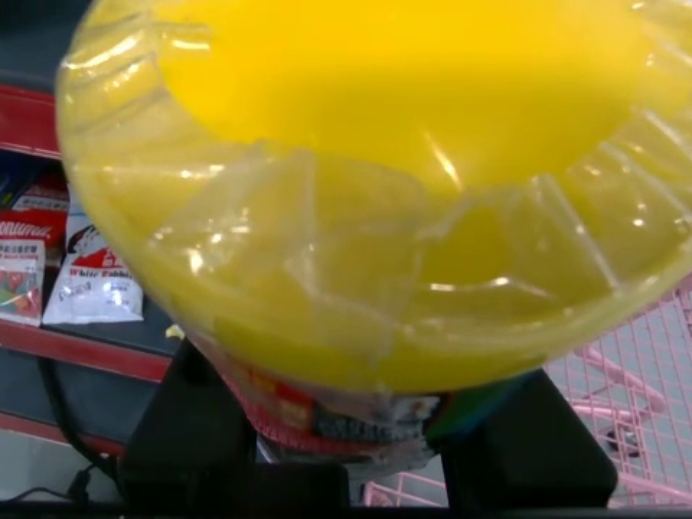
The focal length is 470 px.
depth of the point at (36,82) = 27.6 centimeters
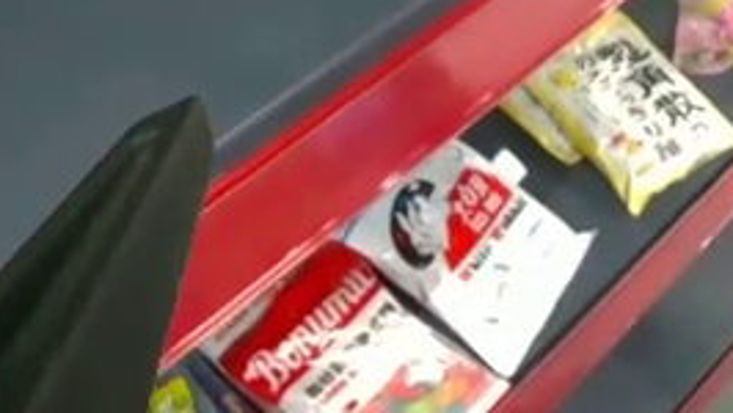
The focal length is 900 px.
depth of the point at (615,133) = 74.1 centimeters
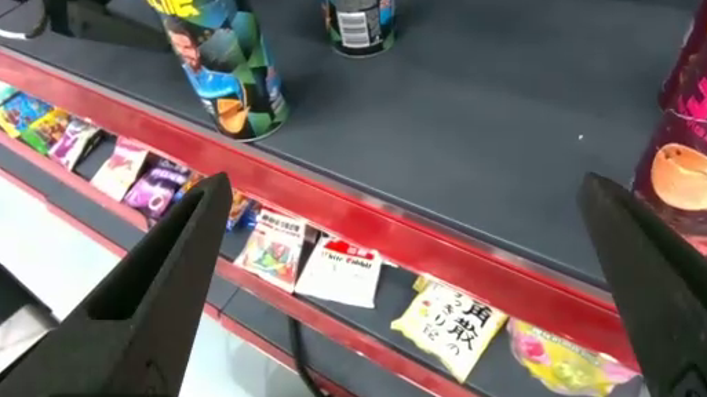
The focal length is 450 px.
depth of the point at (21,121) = 104.4 centimeters
